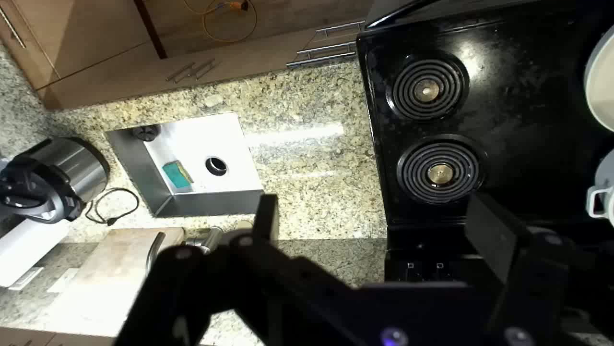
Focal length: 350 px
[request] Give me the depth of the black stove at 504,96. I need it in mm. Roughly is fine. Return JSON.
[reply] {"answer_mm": 807}
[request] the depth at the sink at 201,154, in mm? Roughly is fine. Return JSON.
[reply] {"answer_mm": 1312}
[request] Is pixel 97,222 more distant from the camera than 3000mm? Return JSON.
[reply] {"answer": false}
